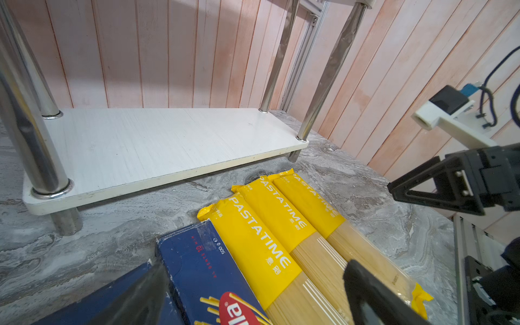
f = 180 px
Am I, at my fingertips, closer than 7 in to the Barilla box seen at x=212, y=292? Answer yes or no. yes
